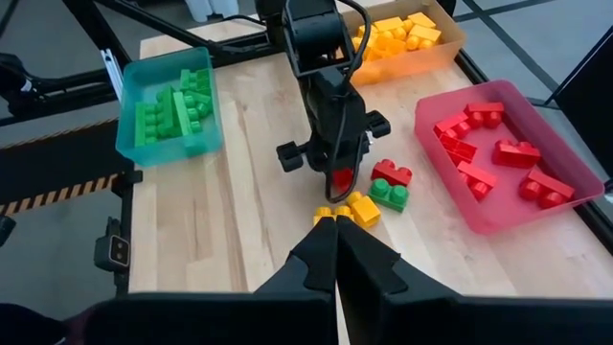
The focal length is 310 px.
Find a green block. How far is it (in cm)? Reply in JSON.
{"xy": [388, 195], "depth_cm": 50.7}
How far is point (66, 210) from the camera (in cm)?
156.6
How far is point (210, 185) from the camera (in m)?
0.574
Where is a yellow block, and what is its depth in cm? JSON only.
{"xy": [420, 19], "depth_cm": 72.1}
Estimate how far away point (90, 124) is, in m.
1.877
